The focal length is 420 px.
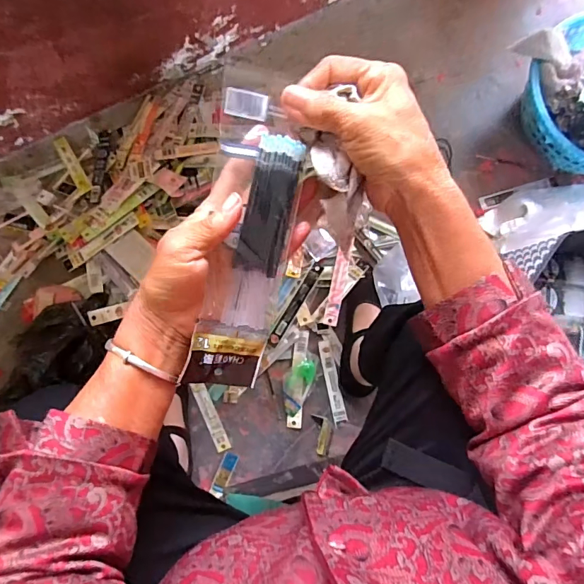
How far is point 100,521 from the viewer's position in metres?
0.251

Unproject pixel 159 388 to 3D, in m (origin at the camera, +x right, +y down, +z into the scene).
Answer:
(-0.096, 0.070, 0.292)

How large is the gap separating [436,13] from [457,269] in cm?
99.0

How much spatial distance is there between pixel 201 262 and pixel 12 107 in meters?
0.710

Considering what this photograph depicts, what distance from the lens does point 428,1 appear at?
3.391 feet

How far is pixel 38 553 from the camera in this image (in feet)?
0.766

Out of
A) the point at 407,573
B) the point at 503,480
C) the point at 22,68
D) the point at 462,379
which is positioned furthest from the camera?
the point at 22,68

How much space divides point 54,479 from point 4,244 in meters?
0.698

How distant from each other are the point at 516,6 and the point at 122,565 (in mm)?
1292

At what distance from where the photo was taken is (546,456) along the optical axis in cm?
26.3

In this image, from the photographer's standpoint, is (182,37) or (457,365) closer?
(457,365)

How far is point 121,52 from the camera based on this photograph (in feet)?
2.491

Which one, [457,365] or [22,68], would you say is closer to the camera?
[457,365]

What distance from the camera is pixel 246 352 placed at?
318mm

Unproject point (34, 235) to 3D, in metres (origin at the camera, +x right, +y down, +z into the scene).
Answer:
(-0.506, -0.109, 0.795)

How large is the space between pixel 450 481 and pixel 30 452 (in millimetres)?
328

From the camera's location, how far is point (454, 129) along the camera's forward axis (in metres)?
0.941

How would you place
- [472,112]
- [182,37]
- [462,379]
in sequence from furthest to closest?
1. [472,112]
2. [182,37]
3. [462,379]

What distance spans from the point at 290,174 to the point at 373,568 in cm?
24.5

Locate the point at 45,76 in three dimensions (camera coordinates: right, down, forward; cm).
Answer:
(-43.1, -37.3, 72.3)

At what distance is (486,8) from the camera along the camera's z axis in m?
1.037

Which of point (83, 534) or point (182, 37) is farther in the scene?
point (182, 37)

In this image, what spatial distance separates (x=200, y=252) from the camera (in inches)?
10.76
